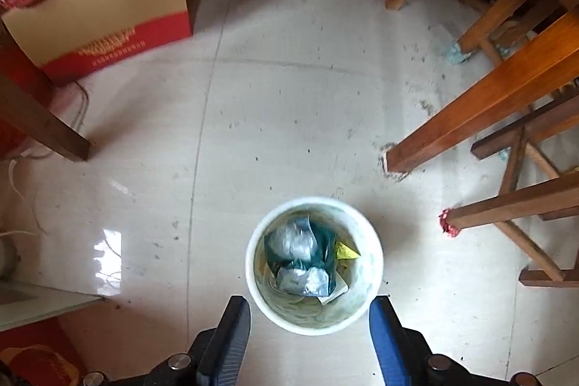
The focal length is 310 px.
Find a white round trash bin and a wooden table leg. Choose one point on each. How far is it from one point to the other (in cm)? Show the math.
White round trash bin: pixel (305, 316), depth: about 40.9 cm
Wooden table leg: pixel (539, 64), depth: about 19.7 cm
Difference across the image: about 35.8 cm
Depth difference = 40.9 - 19.7 = 21.2 cm
Total distance = sqrt(difference across the image^2 + depth difference^2) = sqrt(35.8^2 + 21.2^2) = 41.6 cm
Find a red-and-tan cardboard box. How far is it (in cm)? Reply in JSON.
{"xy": [113, 10], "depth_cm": 36.1}
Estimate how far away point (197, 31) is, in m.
0.538
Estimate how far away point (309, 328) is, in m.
0.367
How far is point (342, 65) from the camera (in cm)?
59.0
